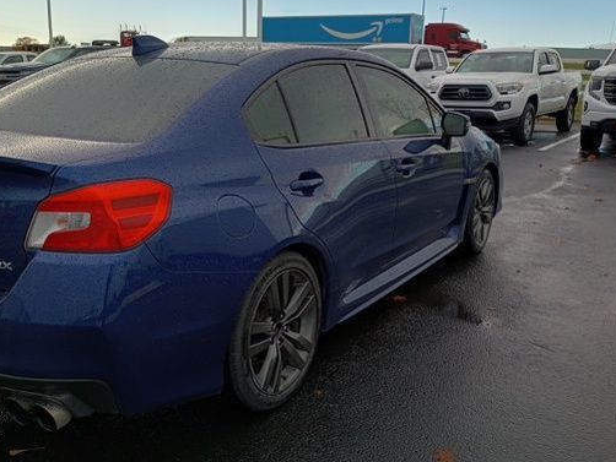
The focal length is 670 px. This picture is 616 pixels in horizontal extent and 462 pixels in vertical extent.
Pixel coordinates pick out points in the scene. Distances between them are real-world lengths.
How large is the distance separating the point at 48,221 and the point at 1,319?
1.25 ft

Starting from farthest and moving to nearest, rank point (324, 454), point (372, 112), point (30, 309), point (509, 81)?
point (509, 81)
point (372, 112)
point (324, 454)
point (30, 309)

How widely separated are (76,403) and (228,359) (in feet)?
2.17

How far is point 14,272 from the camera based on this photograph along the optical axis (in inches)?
92.8

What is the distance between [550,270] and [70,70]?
382 centimetres

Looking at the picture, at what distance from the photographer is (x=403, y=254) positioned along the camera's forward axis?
13.9 feet

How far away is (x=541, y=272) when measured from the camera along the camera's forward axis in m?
5.25

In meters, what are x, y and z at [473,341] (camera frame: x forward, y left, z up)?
(4.00, -0.98, -0.65)

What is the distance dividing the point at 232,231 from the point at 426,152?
200 cm

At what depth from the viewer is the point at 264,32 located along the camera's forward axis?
3828 cm

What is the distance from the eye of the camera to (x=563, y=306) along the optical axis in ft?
14.6

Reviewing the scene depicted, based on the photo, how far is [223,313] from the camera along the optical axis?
2701mm

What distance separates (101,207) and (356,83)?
198cm

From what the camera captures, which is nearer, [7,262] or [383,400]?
[7,262]

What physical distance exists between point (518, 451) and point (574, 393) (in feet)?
2.13

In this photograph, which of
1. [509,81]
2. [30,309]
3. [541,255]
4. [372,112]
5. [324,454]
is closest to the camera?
[30,309]

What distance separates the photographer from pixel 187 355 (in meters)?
2.60

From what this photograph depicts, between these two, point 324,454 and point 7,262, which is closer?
point 7,262

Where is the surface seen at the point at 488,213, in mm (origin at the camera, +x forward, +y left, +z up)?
(5704, -1528, 146)

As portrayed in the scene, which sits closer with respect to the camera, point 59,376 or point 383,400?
point 59,376

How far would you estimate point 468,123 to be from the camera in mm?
4582

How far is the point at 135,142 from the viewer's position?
261 centimetres

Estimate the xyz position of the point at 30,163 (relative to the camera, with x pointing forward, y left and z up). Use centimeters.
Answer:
(239, 100, 24)
